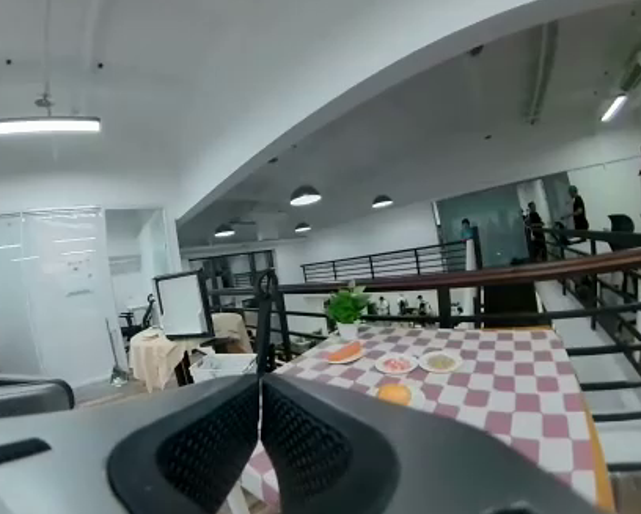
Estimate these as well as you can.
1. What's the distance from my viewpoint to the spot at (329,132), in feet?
13.7 ft
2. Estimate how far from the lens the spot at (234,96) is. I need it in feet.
6.6 ft
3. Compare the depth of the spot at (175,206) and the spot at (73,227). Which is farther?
the spot at (175,206)
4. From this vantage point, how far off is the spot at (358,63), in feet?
4.1 ft
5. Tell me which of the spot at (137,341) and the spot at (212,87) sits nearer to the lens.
the spot at (137,341)
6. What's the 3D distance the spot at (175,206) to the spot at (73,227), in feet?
5.1 ft
